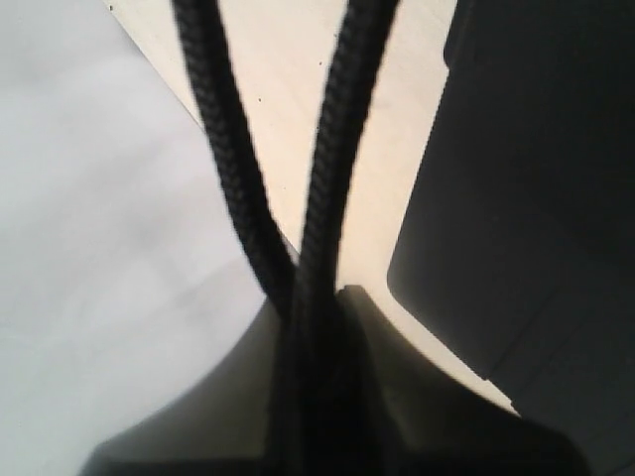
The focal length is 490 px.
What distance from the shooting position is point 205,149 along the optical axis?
497 millimetres

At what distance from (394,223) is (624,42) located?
0.703 ft

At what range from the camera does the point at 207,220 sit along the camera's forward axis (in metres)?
0.468

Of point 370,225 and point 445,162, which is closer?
point 445,162

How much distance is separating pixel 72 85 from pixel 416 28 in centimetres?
39.5

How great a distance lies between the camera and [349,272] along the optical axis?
0.410 m

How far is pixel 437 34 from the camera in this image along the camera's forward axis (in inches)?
8.65

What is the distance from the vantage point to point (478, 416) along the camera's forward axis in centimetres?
6.4

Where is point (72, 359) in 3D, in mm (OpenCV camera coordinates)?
(-196, 116, 398)

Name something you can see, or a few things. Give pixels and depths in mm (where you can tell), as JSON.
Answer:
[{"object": "braided black cord", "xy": [332, 149]}, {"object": "case", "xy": [535, 197], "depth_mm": 154}]

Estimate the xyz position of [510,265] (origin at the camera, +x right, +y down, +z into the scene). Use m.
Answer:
(0.070, 0.018, 0.176)

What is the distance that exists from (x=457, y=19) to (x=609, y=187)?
0.217 feet

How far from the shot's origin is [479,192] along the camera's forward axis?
6.73 inches

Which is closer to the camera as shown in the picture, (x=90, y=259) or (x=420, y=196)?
(x=420, y=196)

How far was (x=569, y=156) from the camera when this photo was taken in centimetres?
13.8

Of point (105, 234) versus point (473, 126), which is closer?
point (473, 126)

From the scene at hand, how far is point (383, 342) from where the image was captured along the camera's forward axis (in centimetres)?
9.0
